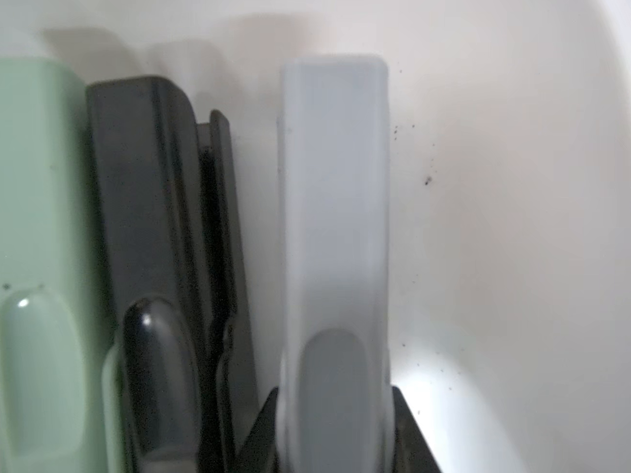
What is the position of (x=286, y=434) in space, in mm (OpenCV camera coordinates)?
(-6, 38, 68)

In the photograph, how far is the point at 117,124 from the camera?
7.6 cm

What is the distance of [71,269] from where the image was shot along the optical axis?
7.6cm

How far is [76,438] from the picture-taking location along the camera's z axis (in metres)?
0.078

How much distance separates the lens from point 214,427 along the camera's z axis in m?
0.083

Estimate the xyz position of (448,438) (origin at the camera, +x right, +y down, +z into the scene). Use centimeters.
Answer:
(5.1, 7.2, 12.3)

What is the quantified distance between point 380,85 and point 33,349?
3.58 inches

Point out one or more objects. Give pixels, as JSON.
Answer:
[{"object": "grey pruning plier", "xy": [331, 210]}]

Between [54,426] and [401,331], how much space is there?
0.100m

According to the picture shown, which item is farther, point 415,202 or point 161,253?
point 415,202

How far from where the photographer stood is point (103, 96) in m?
0.076

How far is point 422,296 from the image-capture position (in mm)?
120

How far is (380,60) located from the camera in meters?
0.064

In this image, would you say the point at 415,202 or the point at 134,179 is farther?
the point at 415,202

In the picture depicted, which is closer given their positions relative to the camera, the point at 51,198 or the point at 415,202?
the point at 51,198

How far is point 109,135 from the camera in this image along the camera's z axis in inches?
3.00

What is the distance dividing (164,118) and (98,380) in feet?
0.193
